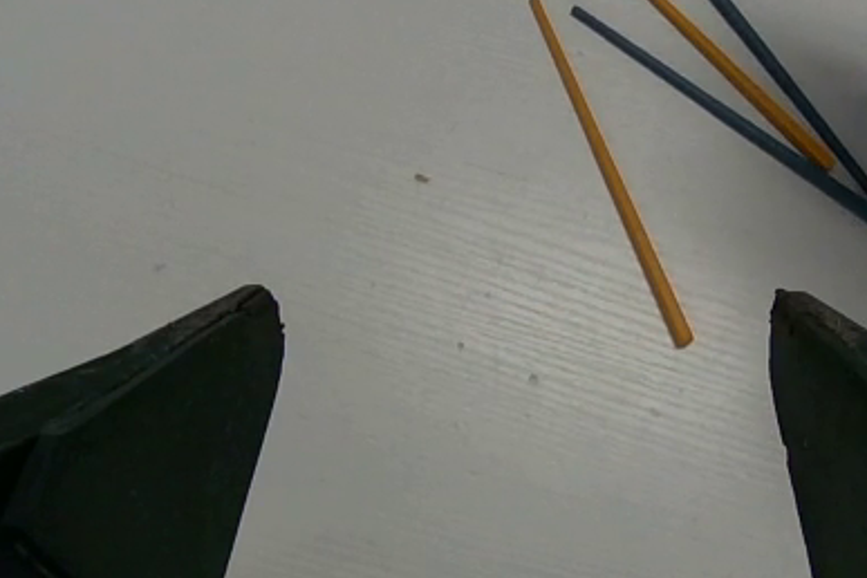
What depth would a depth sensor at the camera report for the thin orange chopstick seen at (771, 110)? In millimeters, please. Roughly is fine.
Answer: Around 428mm.
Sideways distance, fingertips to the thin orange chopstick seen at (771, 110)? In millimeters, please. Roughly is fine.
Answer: About 111mm right, I think.
